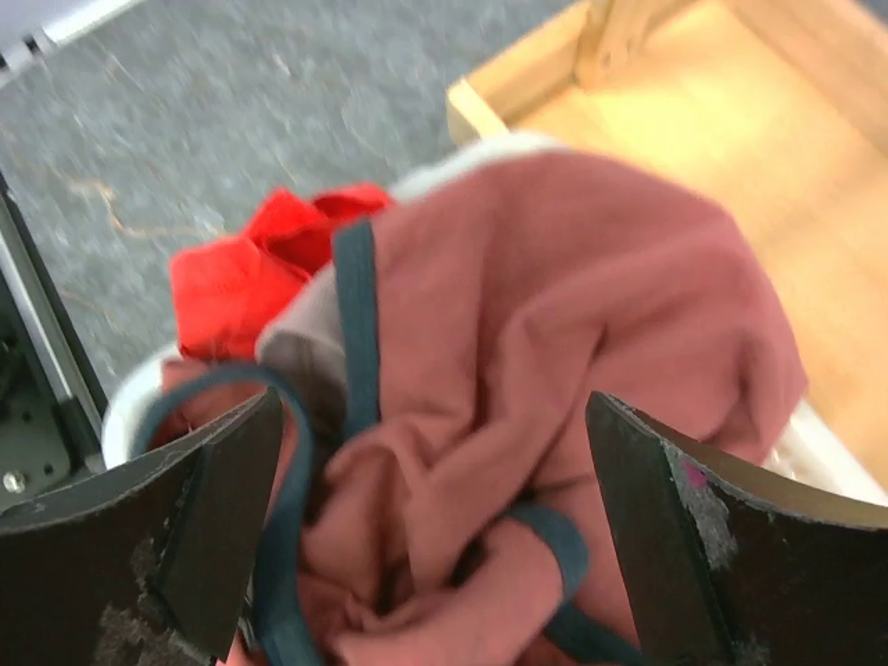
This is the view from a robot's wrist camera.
Operator: Tell me the sideways distance I'd have to cover to line up with the red cloth located at 232,283. Measure in centimeters.
Robot: left by 8.7 cm
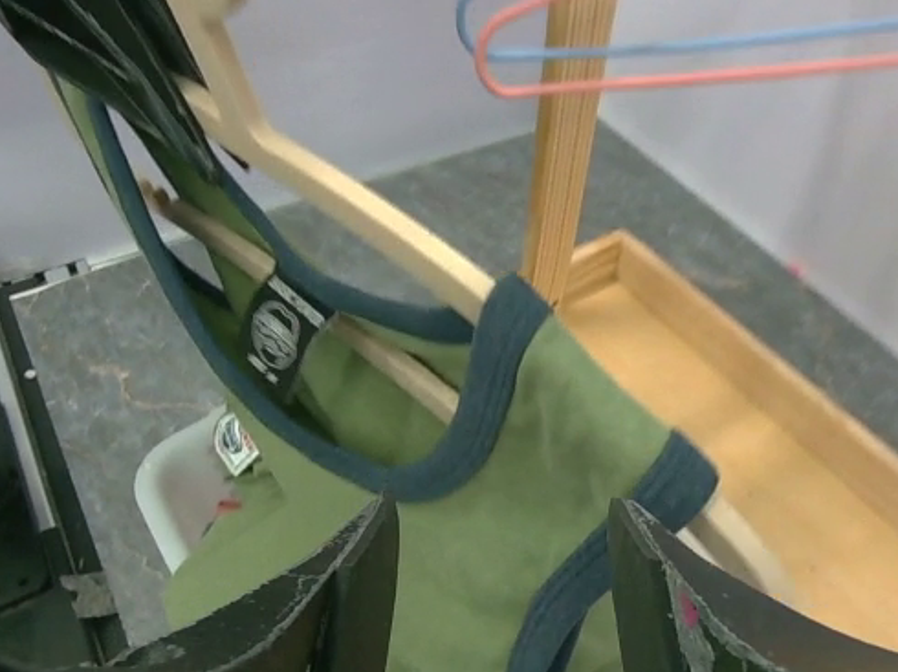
Operator: Tell me the sideways distance I'd have to cover to line up with the wooden rack post located at 580,19. Measure in centimeters.
Robot: right by 4.8 cm
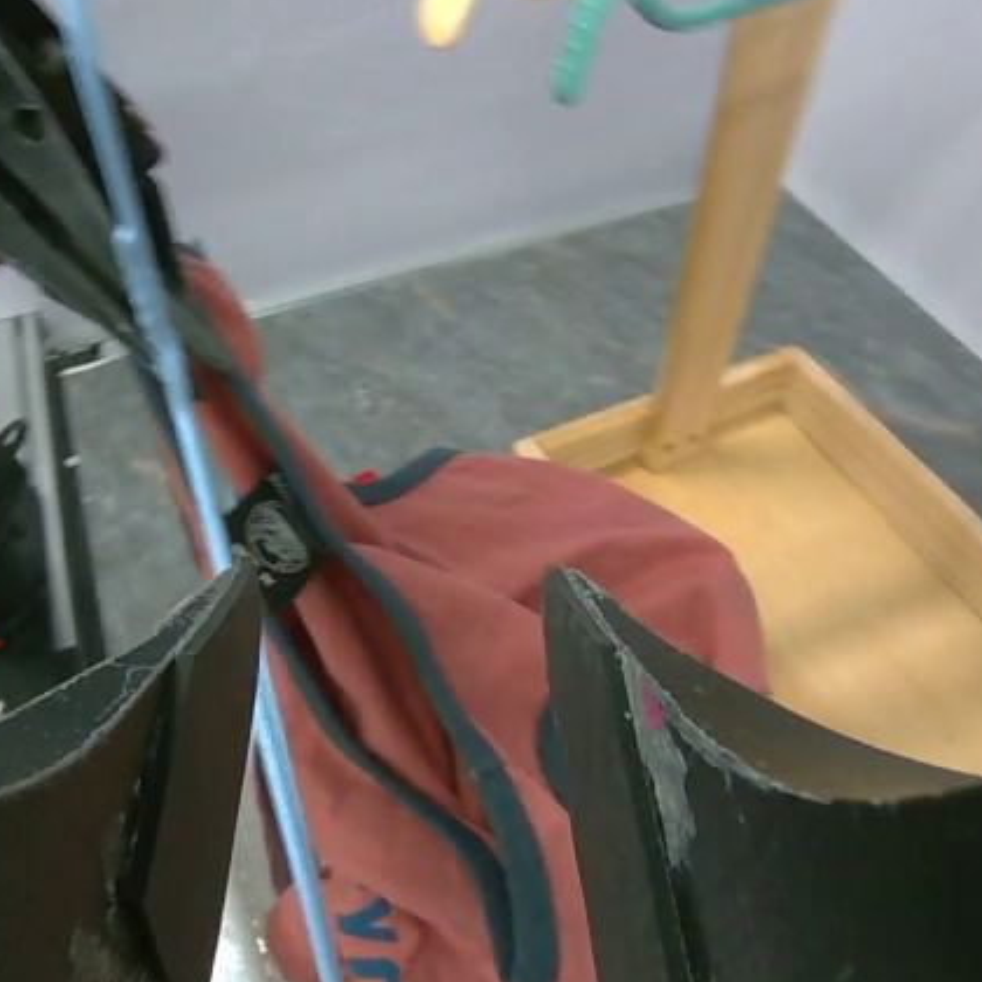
Operator: Tell me the sideways distance I'd have to cover to line up with the red cloth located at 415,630. Measure in centimeters.
Robot: right by 0.3 cm
